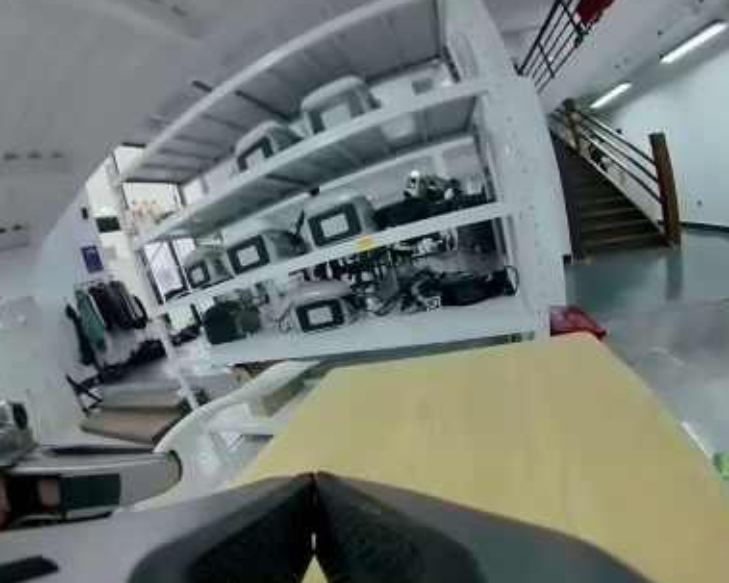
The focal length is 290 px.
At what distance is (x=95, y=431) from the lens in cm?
203.3

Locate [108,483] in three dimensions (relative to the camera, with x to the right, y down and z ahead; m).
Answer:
(-0.134, 0.101, 0.097)

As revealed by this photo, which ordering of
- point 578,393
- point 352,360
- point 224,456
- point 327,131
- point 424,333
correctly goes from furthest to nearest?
point 352,360 → point 224,456 → point 424,333 → point 327,131 → point 578,393

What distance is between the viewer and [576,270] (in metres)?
3.001

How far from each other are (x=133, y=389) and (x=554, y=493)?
391.6cm

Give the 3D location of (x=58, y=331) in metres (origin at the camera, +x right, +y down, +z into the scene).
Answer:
(-4.144, 0.424, 2.639)

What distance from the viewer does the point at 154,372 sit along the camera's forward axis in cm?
310.1

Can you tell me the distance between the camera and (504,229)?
1499mm

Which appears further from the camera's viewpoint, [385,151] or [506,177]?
[385,151]

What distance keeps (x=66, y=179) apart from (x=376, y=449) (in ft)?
12.427

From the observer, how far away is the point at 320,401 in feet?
1.868

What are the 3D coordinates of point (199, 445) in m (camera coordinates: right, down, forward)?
(-1.219, 1.143, 1.749)

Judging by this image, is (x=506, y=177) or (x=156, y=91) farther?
(x=156, y=91)

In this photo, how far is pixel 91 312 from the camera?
2.993 meters

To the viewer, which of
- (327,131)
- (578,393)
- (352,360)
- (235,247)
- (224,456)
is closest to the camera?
(578,393)

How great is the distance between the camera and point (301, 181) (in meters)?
1.557

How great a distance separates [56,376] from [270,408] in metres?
3.552

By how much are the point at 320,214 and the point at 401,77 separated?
0.917m

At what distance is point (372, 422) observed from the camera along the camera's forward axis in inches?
17.65

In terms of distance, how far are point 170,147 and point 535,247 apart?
176.5 cm

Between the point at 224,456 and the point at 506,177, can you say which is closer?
the point at 506,177

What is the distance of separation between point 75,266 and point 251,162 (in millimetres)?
4204

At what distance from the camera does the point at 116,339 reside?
11.246 ft
